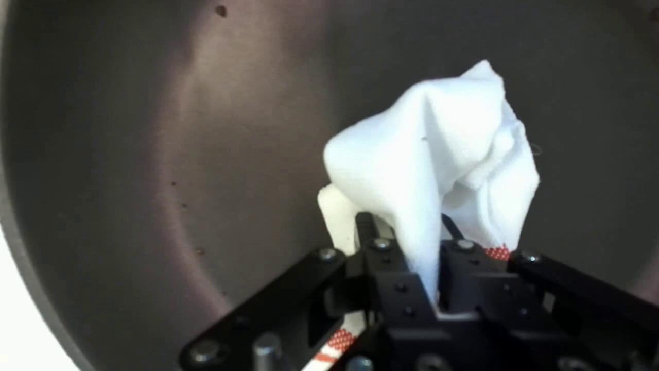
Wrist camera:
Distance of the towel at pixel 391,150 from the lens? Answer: approx. 13.5 cm
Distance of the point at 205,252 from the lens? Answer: approx. 20.1 cm
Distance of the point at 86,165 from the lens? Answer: approx. 16.7 cm
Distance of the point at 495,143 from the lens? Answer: approx. 14.5 cm
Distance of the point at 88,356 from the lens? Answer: approx. 16.0 cm
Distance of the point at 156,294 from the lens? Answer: approx. 18.8 cm
